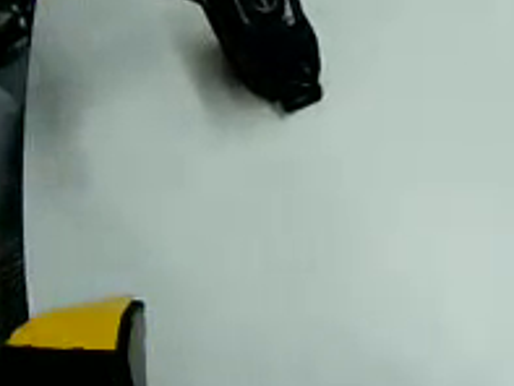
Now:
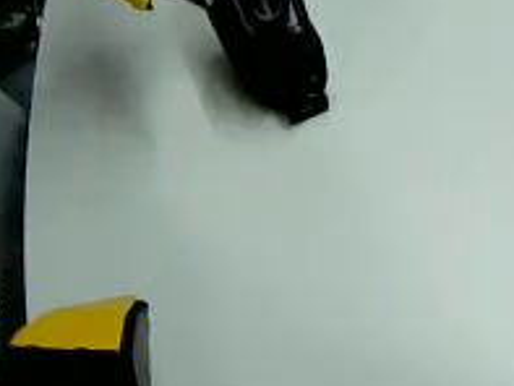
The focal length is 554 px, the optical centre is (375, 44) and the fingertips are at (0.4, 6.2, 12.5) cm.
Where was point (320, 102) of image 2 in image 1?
[313, 92]
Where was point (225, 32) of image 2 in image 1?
[221, 25]
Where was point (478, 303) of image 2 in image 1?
[468, 294]
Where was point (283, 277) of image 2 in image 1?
[278, 264]
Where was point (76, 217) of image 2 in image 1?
[74, 210]
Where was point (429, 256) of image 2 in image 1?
[419, 244]
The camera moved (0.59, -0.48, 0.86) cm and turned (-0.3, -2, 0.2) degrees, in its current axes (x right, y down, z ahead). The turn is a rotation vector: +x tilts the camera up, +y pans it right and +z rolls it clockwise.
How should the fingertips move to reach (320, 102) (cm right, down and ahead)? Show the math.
In image 1: (313, 92)
Lens distortion: small
Without the rotation = (313, 92) rotated by (0.3, 2, -0.2) degrees = (333, 89)
Parallax in x = 333 − 320 = 13 px
Pixels from centre = 333 − 375 = -42 px
Depth = (focal length × move right − pixels from centre × move ahead) / parallax = (554 × 0.59 − (-42) × 0.86) / 13 = (326.86 − (-36.12)) / 13 = 362.98 / 13 = 27.9 cm
Right of the camera = (x − centre x) × depth / focal length = (320 − 375) × 27.9 / 554 = -2.8 cm
Down from the camera = (y − centre y) × depth / focal length = (102 − 44) × 27.9 / 554 = 2.9 cm
From the fingertips = (right, down, depth) − fingertips = (-2.8, 2.9, 27.9) − (0.4, 6.2, 12.5) = (-3.2, -3.3, 15.4) cm
Would the fingertips close on that exact spot? no
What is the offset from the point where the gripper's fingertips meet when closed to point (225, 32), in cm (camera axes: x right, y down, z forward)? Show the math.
In image 1: (221, 25)
Lens distortion: too large to triangulate
Depth ≈ 28.3 cm
Right of the camera = (x − centre x) × depth / focal length = (225 − 375) × 28.3 / 554 = -7.7 cm
Down from the camera = (y − centre y) × depth / focal length = (32 − 44) × 28.3 / 554 = -0.6 cm
From the fingertips = (right, down, depth) − fingertips = (-7.7, -0.6, 28.3) − (0.4, 6.2, 12.5) = (-8.1, -6.8, 15.8) cm
Would the fingertips close on that exact spot? no
